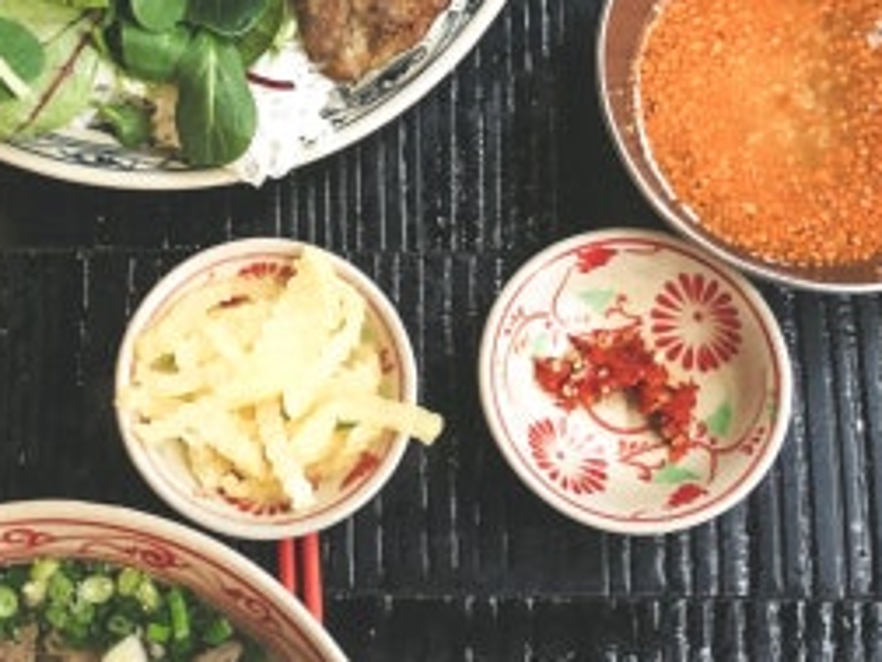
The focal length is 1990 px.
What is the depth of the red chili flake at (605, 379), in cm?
61.5
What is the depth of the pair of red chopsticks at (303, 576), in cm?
60.0
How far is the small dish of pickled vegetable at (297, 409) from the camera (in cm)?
59.2
